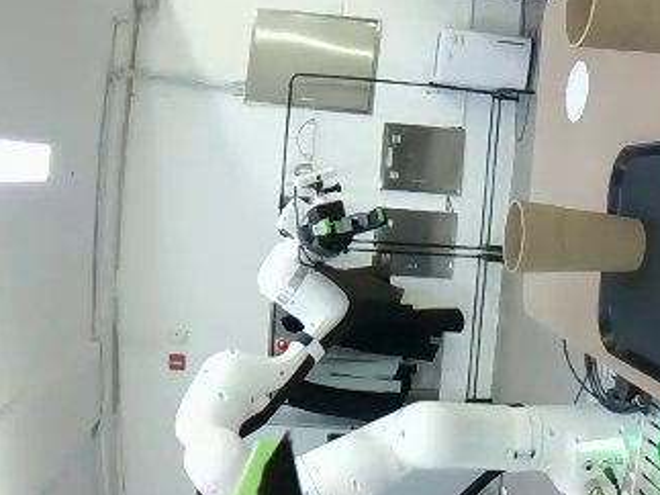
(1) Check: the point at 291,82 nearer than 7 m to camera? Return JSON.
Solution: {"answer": true}
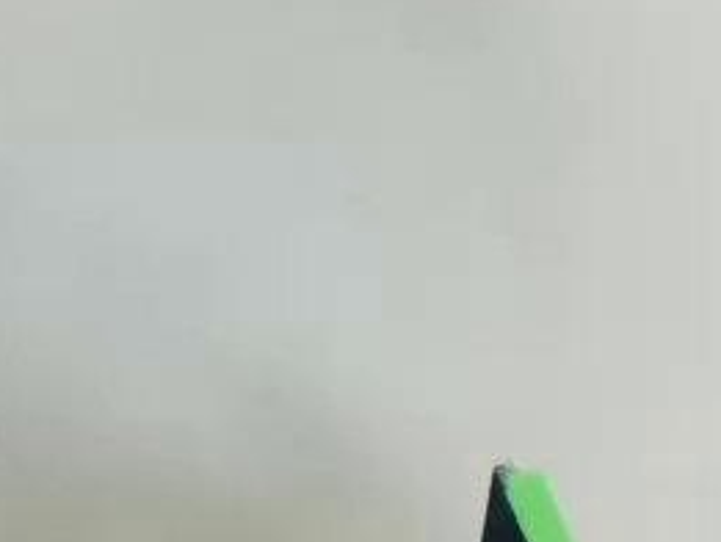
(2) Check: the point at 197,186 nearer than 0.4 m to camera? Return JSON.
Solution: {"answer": true}
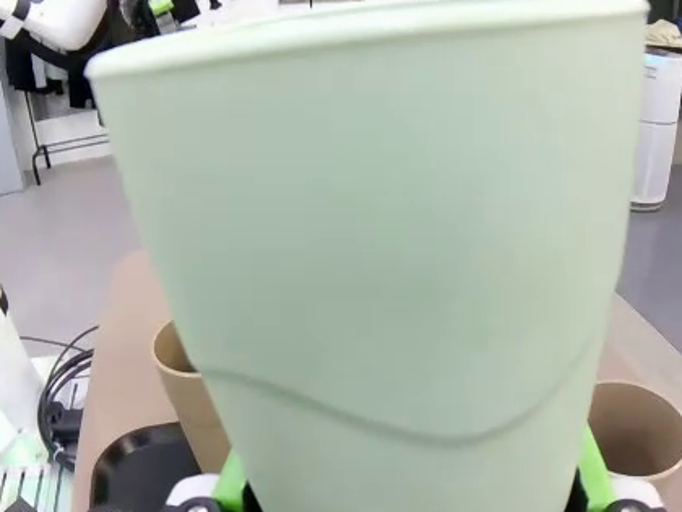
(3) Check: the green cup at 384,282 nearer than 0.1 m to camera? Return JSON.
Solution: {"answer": true}
